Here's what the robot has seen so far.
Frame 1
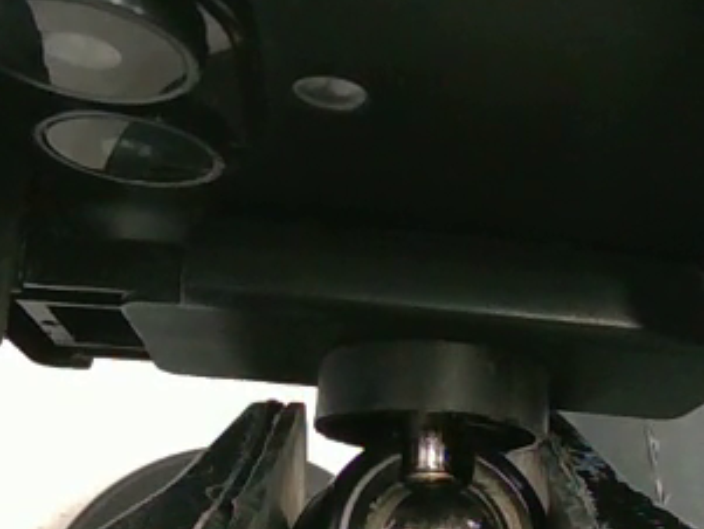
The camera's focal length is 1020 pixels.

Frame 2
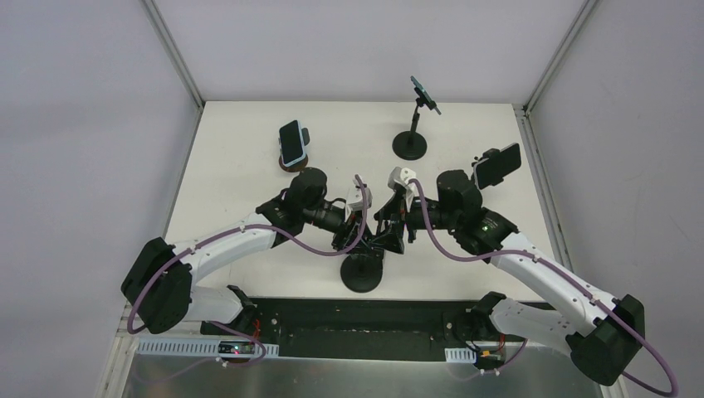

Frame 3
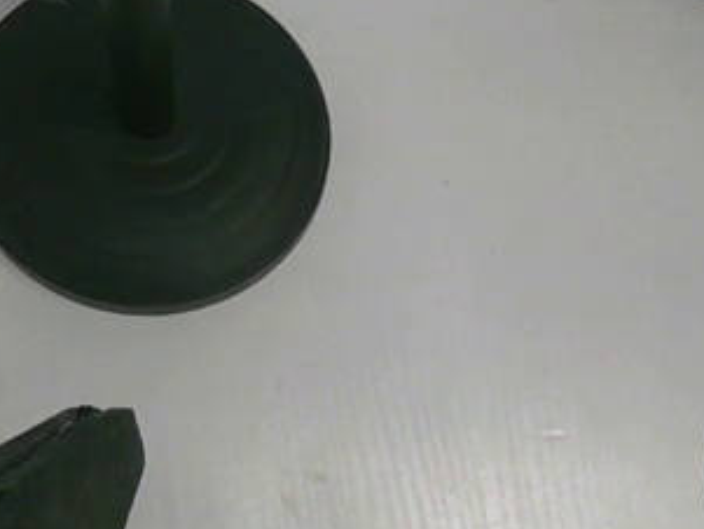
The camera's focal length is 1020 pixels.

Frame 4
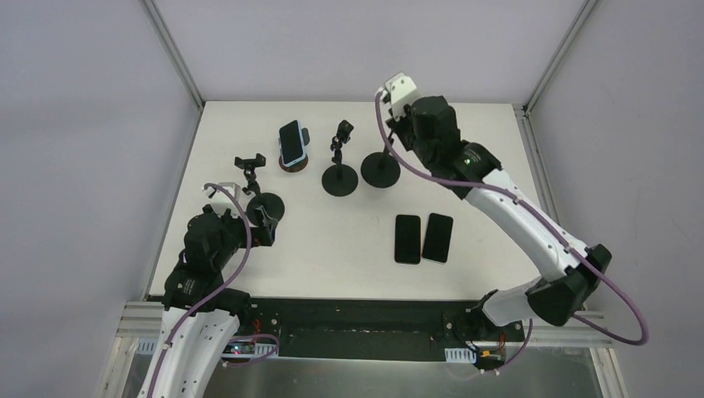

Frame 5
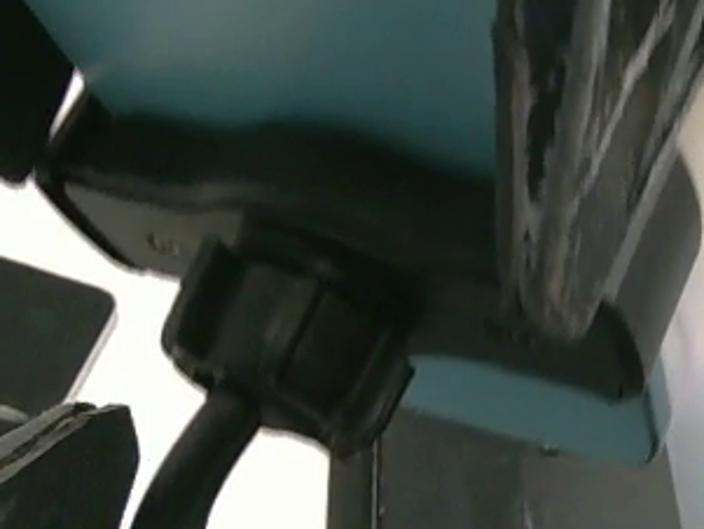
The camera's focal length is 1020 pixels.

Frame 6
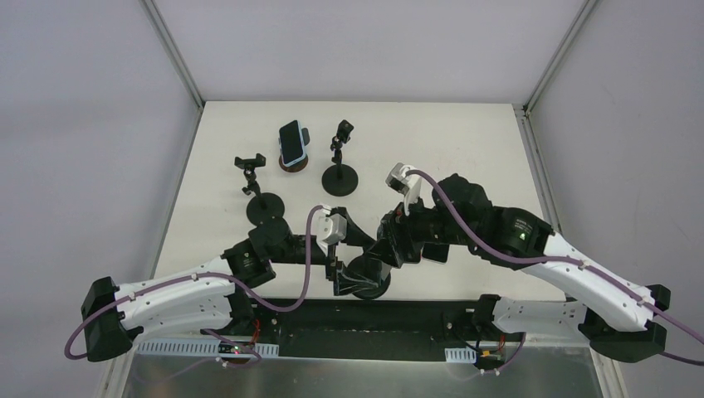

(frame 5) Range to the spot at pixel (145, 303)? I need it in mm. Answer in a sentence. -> It's 466 mm away.
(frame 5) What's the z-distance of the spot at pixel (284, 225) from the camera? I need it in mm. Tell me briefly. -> 114 mm, roughly.
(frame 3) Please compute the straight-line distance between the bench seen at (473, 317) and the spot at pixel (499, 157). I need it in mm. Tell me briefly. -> About 57 mm, straight-line.
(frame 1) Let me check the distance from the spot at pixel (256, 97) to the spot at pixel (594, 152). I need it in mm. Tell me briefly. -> Around 28 mm.
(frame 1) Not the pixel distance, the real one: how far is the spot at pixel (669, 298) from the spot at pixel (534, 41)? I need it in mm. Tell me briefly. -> roughly 41 mm
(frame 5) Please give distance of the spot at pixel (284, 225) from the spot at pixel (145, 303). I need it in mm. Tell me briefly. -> Around 363 mm.
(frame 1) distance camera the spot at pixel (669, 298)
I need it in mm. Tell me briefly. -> Around 101 mm.
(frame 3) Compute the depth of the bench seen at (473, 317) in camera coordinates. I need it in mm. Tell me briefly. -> Looks like 329 mm.
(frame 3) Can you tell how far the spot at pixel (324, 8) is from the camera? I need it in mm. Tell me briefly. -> Looks like 352 mm.
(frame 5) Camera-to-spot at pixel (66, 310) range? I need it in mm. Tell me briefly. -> About 452 mm from the camera.
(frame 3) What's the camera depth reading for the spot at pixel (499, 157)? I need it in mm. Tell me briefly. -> About 346 mm.
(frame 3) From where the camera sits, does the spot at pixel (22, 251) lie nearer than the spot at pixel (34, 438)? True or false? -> false
